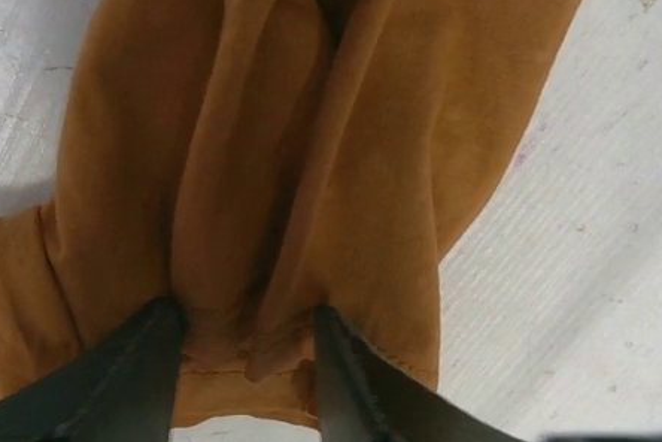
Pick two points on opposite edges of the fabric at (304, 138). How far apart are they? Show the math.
Actual span ≈ 9.1 cm
Edge pixels: (86, 38), (474, 217)
Span in the image = √((474 − 86)² + (217 − 38)²) = 427 px
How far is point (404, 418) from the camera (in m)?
0.081
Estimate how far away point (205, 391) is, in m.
0.150
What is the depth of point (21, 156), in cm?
13.7
